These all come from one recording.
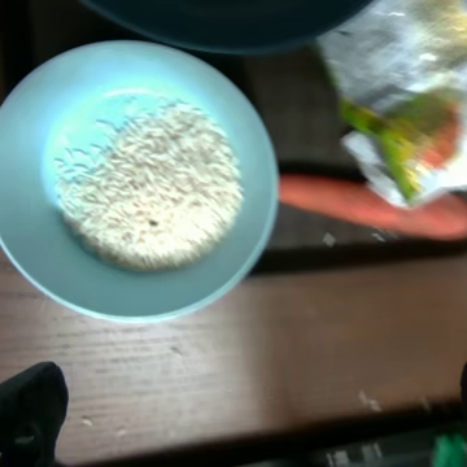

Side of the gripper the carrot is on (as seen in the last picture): right
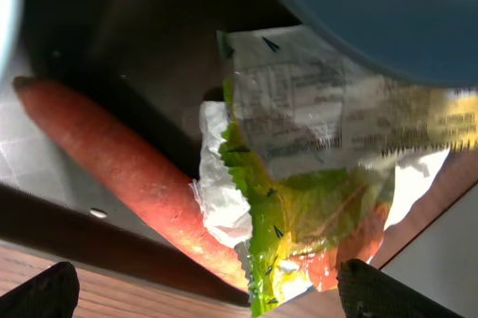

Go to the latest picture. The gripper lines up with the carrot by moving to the left.
